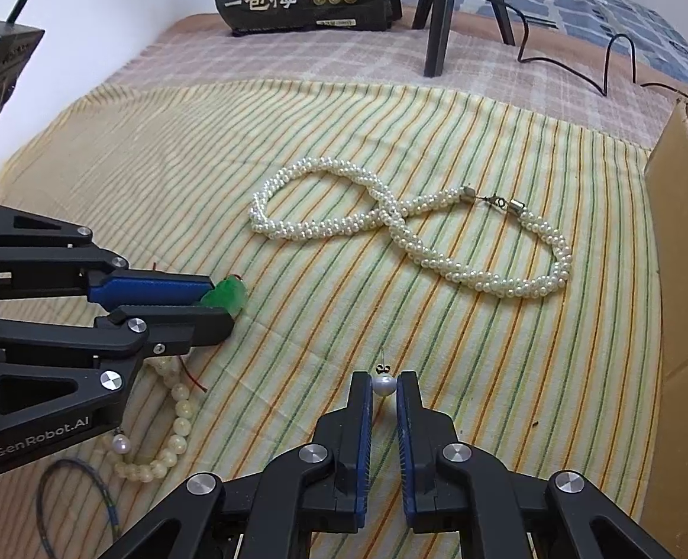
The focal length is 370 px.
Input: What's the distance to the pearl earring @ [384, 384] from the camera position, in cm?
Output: About 12.4 centimetres.
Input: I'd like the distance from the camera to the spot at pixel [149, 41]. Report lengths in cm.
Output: Approximately 45.6 centimetres.
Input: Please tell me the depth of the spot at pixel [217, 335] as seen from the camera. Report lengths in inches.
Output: Estimated at 5.8 inches.
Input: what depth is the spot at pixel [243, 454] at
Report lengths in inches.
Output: About 4.9 inches from the camera.
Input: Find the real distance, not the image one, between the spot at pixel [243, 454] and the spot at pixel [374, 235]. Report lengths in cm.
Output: Around 11.3 centimetres.
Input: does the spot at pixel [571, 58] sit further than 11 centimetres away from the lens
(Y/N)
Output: Y
